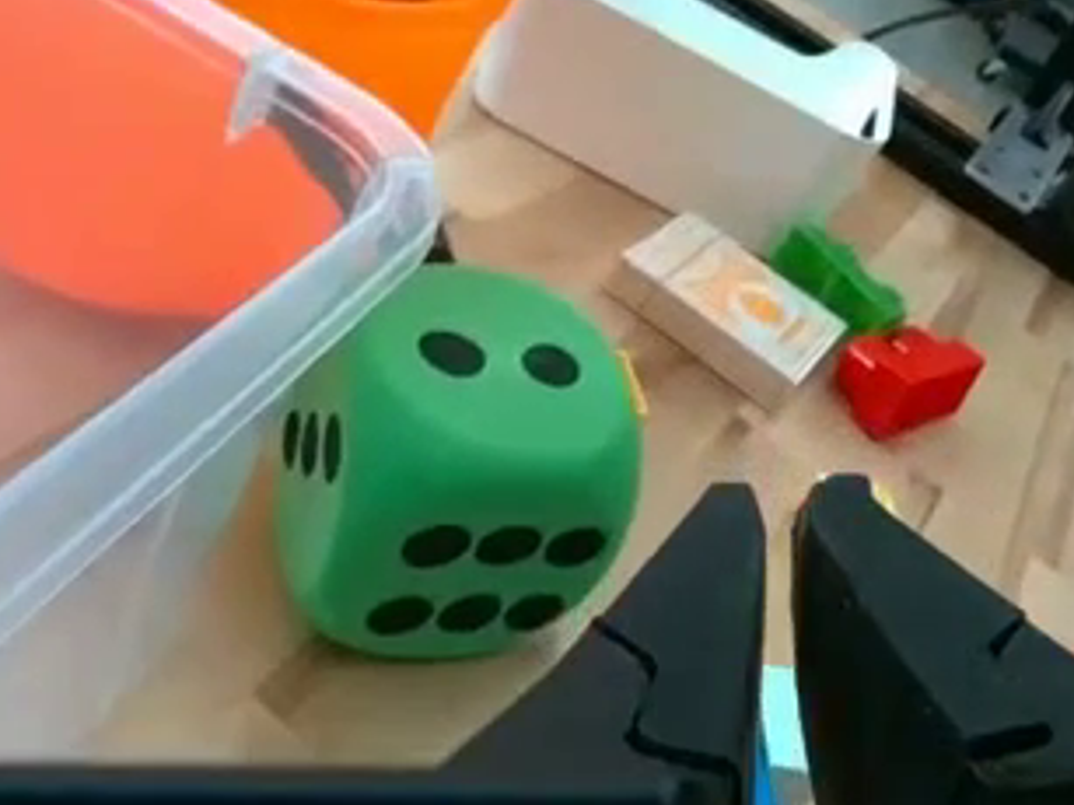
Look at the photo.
- How wide does the green die at column 460, row 484 measure in centimetres? Tell me briefly.
- 9.4 centimeters or so.
- What distance is the green die at column 460, row 484 from the camera at in centimetres? Tell me briefly.
- The green die at column 460, row 484 sits about 26.6 centimeters away.
